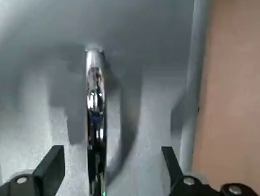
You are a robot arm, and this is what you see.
What two moves in the plane normal to the approach direction would put the TCP in line with the slim handle at (x=94, y=106)? Left by 0.008 m, then up by 0.039 m
i need the depth for the slim handle at (x=94, y=106) 0.125 m
